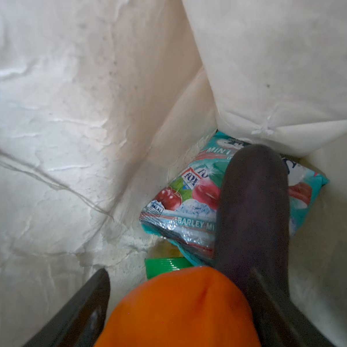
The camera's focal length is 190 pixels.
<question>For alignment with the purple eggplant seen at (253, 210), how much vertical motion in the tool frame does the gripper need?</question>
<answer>Up 14 millimeters</answer>
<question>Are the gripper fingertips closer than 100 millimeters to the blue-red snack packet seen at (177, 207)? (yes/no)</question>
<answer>Yes</answer>
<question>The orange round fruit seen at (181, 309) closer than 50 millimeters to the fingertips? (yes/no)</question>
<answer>Yes</answer>
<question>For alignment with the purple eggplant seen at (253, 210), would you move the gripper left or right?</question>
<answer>Right</answer>
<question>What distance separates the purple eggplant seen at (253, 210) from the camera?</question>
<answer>116 millimeters</answer>
